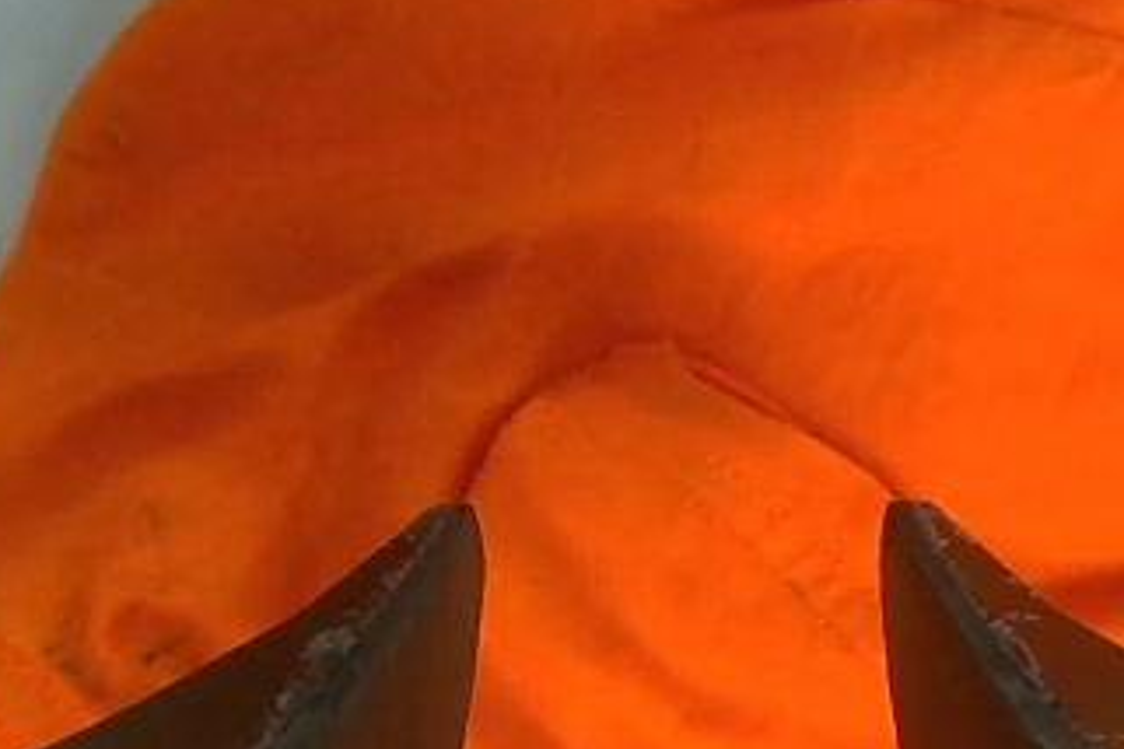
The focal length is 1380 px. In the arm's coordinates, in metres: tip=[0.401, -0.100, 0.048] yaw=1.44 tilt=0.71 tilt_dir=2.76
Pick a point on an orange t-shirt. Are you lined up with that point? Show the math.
Orange t-shirt: at (667, 155)
Spot straight below the gripper: (630, 471)
Error right in the image: about 0.005 m
Error up in the image: about 0.039 m
Image right, in the arm's axes = (cos(yaw), sin(yaw)) = (cos(1.44), sin(1.44)) = (0.130, 0.991)
Image up, in the arm's axes = (-sin(yaw), cos(yaw)) = (-0.991, 0.130)
Move = error right * image right + error up * image up = 0.005 * (0.130, 0.991) + 0.039 * (-0.991, 0.130) = (-0.038, 0.010) m
Target = tip + move = (0.401, -0.100) + (-0.038, 0.010) = (0.363, -0.090) m
Length of the move = sqrt((-0.038)^2 + 0.010^2) = 0.039 m
Lined up (within 0.02 m)? 0.039 >= 0.02, so no
